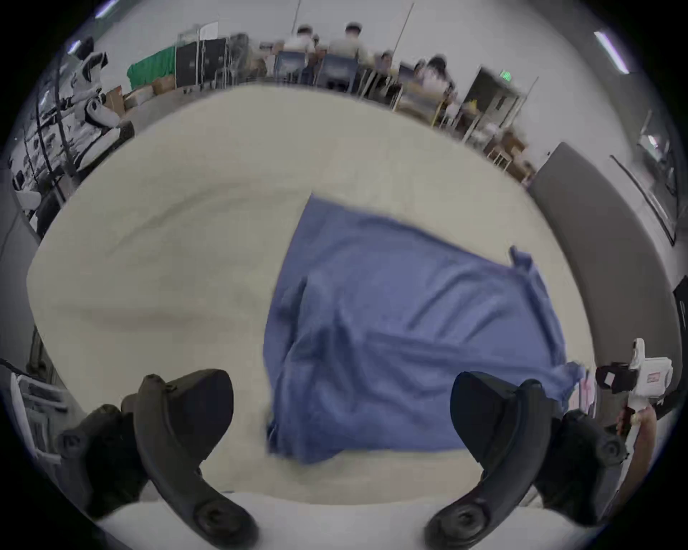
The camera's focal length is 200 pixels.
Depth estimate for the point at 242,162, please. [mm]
335

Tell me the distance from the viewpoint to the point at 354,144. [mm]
481

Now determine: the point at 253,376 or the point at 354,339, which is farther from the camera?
point at 354,339

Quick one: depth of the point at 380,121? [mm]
686

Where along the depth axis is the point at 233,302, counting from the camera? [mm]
210

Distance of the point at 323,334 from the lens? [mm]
225

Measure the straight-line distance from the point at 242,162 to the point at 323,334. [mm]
362

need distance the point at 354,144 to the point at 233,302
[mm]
499

